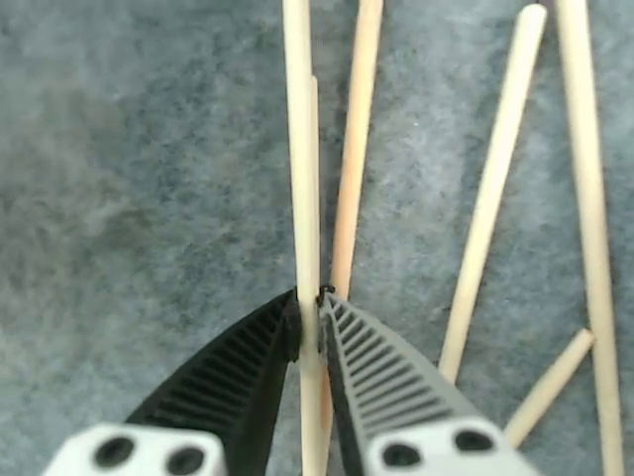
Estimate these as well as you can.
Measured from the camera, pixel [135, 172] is 12.2 cm away.
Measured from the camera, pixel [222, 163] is 12.0 cm away.
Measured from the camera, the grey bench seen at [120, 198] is 12.5 cm away.
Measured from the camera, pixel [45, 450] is 15.7 cm away.
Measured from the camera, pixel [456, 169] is 11.6 cm away.
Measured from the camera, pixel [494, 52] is 10.7 cm away.
